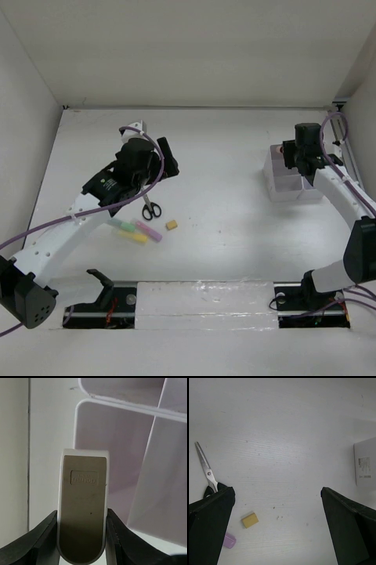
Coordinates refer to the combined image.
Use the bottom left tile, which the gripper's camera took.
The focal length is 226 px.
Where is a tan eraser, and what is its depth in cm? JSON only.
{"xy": [82, 507], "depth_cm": 12.2}
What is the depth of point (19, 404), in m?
0.451
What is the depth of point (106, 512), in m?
0.123
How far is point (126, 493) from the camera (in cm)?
21.8
